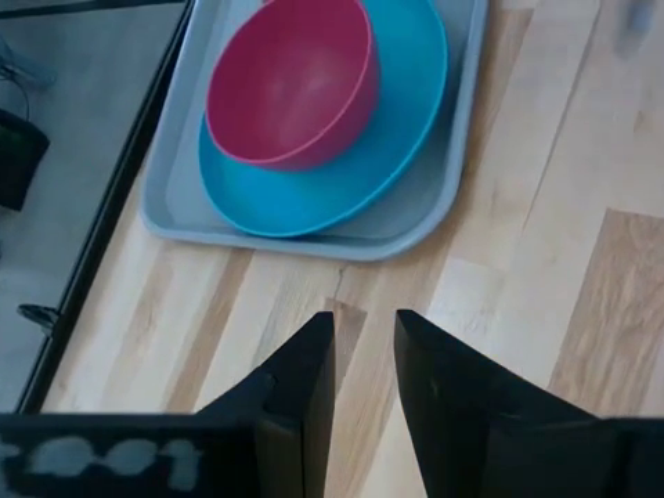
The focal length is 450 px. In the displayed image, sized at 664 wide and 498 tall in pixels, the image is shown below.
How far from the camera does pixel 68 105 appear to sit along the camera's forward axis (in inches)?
100.03

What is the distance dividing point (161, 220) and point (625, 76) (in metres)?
0.42

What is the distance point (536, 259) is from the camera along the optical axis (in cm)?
29.5

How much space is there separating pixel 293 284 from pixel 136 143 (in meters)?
0.29

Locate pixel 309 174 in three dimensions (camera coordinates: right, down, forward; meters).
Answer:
(-0.020, -0.065, 0.394)

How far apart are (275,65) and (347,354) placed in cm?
25.1

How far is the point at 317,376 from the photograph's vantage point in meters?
0.07

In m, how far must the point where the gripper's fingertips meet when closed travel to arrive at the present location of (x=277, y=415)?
0.05

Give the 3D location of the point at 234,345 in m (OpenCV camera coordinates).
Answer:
(-0.088, 0.087, 0.401)

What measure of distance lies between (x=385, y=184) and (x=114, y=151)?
7.198ft

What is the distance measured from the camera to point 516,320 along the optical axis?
0.29m

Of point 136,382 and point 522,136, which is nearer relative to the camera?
point 522,136

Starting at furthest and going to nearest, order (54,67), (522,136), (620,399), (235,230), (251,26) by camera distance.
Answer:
(54,67)
(235,230)
(251,26)
(522,136)
(620,399)

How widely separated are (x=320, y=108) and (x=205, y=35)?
232 millimetres

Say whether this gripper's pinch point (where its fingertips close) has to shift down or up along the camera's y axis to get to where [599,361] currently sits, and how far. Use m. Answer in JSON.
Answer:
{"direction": "down", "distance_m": 0.046}

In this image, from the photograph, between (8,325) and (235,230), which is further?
(8,325)

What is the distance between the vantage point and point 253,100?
0.39 meters

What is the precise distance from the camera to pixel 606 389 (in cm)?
25.7

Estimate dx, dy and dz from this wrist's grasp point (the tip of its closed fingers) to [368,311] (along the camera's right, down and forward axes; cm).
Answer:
(1.9, 2.8, 23.5)

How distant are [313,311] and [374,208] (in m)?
0.10

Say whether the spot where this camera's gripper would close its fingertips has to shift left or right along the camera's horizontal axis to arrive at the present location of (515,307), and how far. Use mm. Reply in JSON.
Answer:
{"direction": "right", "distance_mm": 111}

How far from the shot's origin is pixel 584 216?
0.29m

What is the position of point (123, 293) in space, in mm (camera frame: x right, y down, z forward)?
(-234, 50, 497)

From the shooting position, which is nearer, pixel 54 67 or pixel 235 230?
pixel 235 230

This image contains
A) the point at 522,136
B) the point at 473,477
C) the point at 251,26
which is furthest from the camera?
the point at 251,26

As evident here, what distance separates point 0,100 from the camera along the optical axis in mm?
2747

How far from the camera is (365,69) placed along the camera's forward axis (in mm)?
298
